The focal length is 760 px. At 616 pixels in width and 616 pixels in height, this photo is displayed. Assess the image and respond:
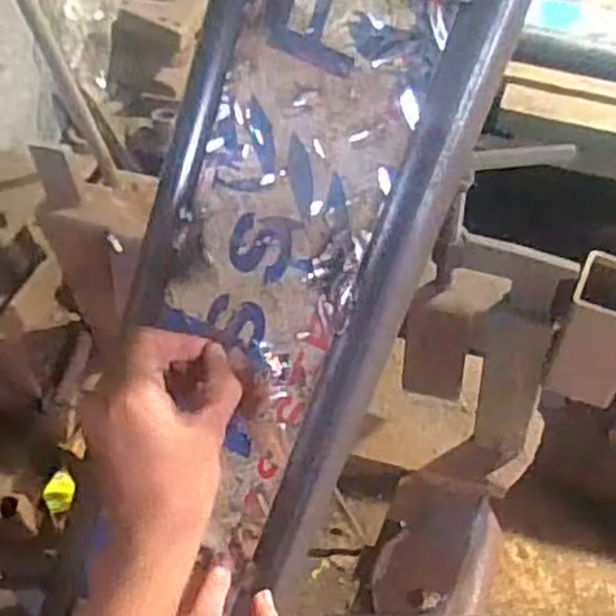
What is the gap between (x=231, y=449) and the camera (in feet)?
1.449

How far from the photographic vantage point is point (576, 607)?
1.414 metres

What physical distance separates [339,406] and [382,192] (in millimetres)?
117

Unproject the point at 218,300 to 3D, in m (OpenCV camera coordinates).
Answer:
(-0.045, 0.000, 0.437)

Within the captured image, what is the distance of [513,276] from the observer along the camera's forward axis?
584 mm

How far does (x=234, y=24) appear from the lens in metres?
0.419

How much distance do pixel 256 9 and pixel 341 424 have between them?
0.212 m

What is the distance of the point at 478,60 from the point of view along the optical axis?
38.6 centimetres

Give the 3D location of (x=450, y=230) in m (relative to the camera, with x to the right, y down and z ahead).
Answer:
(0.108, -0.054, 0.575)

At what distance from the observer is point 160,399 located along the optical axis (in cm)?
38.9

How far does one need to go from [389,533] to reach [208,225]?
0.340 m

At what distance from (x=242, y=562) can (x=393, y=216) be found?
0.723ft

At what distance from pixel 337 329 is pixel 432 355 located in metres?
0.235

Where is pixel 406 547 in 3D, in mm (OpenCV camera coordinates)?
(85, 208, 630)

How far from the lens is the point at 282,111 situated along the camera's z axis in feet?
1.359

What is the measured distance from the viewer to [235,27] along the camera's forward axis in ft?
1.377

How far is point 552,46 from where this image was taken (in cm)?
132.6
